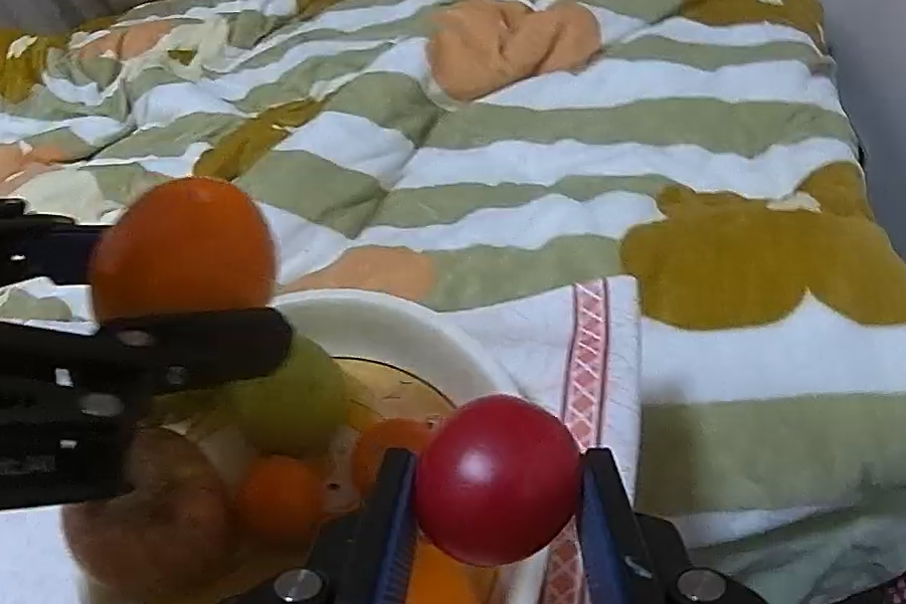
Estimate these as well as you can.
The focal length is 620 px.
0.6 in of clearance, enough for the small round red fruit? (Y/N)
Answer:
N
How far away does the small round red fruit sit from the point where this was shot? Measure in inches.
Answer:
4.2 in
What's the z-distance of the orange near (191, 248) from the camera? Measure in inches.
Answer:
5.6 in
